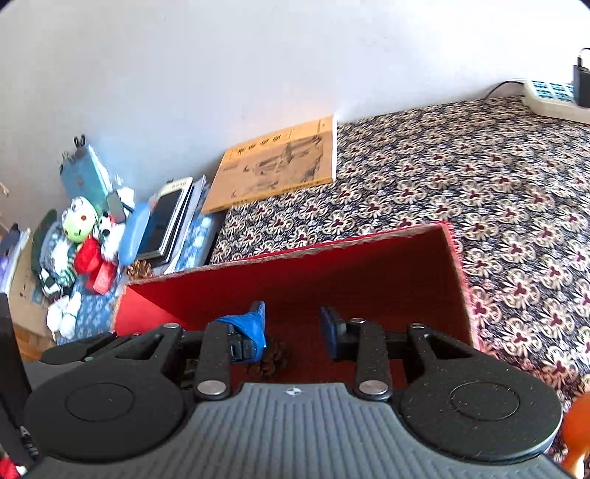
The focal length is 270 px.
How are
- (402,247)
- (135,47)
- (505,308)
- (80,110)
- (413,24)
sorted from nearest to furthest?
(402,247) < (505,308) < (413,24) < (135,47) < (80,110)

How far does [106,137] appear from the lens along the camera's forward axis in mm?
554

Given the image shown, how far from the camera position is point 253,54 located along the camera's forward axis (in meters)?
0.395

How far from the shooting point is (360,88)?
42.5 cm

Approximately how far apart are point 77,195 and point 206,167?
0.460 m

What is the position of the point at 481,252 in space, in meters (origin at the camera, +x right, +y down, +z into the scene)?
(0.191, 0.013, 0.236)

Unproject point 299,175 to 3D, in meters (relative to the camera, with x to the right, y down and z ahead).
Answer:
(0.007, -0.099, 0.414)

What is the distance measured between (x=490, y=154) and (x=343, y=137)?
0.818ft

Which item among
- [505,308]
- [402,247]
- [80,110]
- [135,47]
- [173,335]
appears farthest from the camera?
[80,110]

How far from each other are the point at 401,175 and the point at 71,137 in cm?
83.2

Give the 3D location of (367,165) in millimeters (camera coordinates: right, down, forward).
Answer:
(107, -109, 383)

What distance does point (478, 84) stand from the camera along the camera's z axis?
353 millimetres

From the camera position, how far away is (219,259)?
0.394 meters

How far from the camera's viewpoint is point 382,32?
330 millimetres

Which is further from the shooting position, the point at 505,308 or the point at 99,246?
the point at 99,246

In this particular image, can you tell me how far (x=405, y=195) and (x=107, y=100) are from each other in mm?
652

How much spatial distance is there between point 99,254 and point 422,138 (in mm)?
703

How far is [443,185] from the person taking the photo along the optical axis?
0.302 m

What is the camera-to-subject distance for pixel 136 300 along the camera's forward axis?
248 mm

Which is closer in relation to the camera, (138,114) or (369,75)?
(369,75)

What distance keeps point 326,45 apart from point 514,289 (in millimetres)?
433

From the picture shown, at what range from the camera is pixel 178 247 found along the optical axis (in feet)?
1.578

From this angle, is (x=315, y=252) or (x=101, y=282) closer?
(x=315, y=252)
